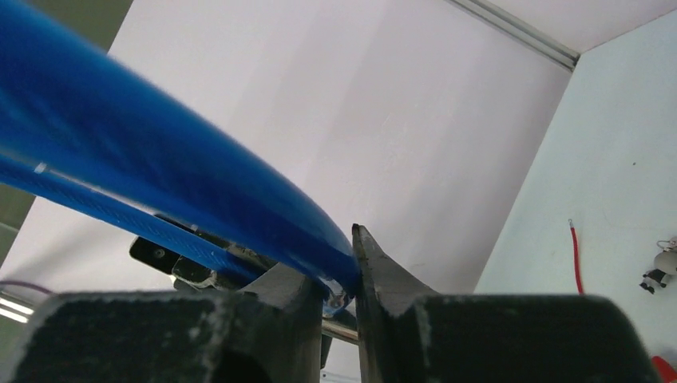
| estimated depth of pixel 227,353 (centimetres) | 3 |
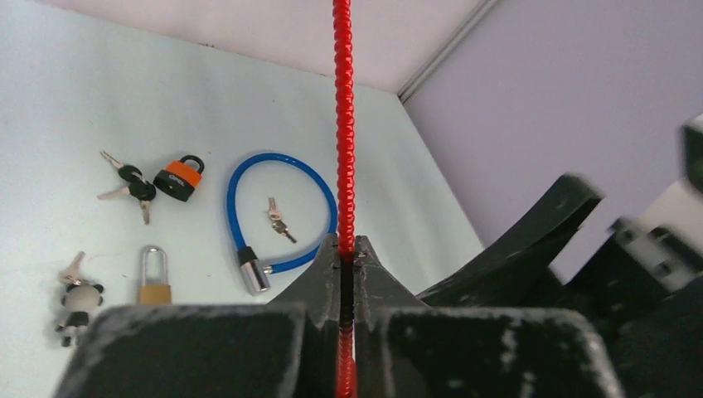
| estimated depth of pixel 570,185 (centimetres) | 18 |
